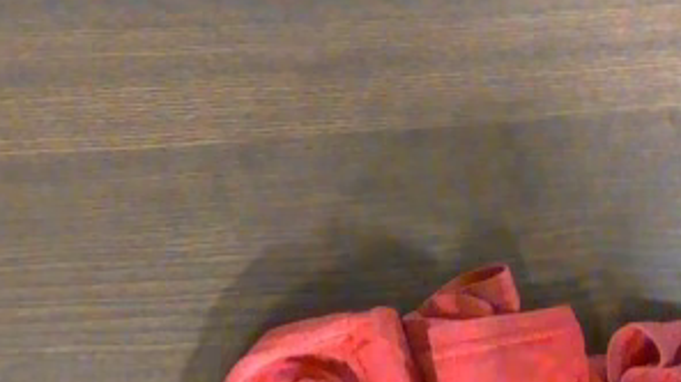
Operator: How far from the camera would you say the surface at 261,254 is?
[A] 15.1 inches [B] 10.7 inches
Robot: [A]
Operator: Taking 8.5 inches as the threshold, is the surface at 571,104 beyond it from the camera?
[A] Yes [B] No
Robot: [A]
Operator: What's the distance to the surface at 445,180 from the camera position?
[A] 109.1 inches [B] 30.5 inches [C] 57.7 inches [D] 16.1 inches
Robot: [D]
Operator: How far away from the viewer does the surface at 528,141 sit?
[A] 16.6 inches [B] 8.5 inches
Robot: [A]
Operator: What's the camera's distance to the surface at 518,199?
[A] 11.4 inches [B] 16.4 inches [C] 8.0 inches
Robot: [B]
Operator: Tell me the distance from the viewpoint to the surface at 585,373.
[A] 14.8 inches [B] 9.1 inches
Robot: [A]
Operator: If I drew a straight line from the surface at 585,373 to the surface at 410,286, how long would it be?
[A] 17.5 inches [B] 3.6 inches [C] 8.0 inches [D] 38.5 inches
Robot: [B]
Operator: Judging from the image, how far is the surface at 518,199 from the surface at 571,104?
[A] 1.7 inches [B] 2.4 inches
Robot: [B]
